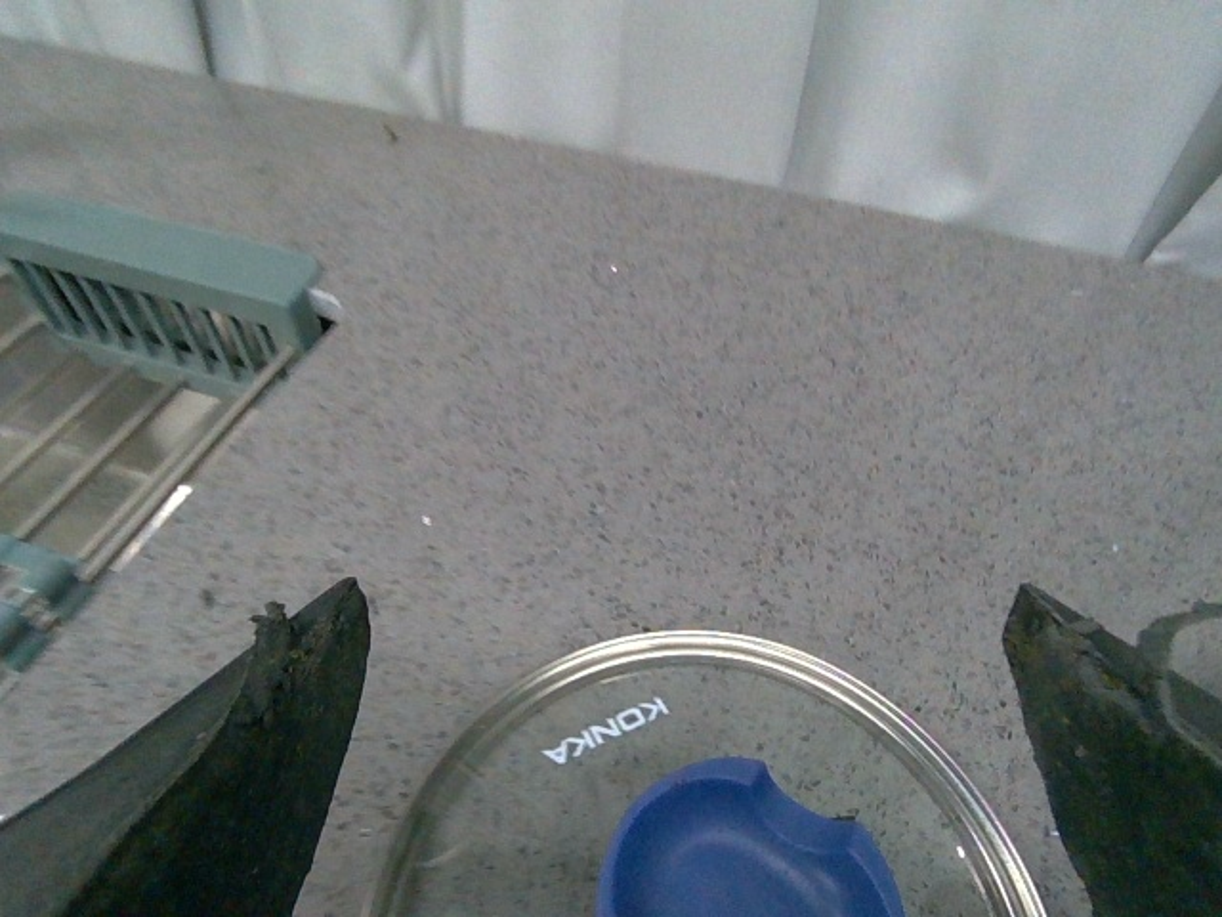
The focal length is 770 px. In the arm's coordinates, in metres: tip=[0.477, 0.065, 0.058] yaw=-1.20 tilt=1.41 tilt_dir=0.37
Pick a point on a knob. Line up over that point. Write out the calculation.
Knob: pixel (745, 849)
Where the gripper would land: (655, 847)
Gap right in the image ≈ 0.017 m
Gap up in the image ≈ 0.001 m
Image right, in the arm's axes = (cos(yaw), sin(yaw)) = (cos(-1.20), sin(-1.20)) = (0.362, -0.932)
Image up, in the arm's axes = (-sin(yaw), cos(yaw)) = (0.932, 0.362)
Move = gap right · image right + gap up · image up = 0.017 · (0.362, -0.932) + 0.001 · (0.932, 0.362) = (0.007, -0.015) m
Target = tip + move = (0.477, 0.065) + (0.007, -0.015) = (0.484, 0.050) m
Length of the move = √(0.007² + (-0.015)²) = 0.017 m
Lined up already (within 0.02 m)? 0.017 < 0.02, so yes
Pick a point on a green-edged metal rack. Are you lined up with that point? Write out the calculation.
Green-edged metal rack: pixel (134, 383)
Where the gripper would land: (655, 847)
Gap right in the image ≈ -0.256 m
Gap up in the image ≈ 0.267 m
Image right, in the arm's axes = (cos(yaw), sin(yaw)) = (cos(-1.20), sin(-1.20)) = (0.362, -0.932)
Image up, in the arm's axes = (-sin(yaw), cos(yaw)) = (0.932, 0.362)
Move = gap right · image right + gap up · image up = -0.256 · (0.362, -0.932) + 0.267 · (0.932, 0.362) = (0.156, 0.335) m
Target = tip + move = (0.477, 0.065) + (0.156, 0.335) = (0.633, 0.400) m
Length of the move = √(0.156² + 0.335²) = 0.370 m
Lined up (within 0.02 m)? 0.370 ≥ 0.02, so no
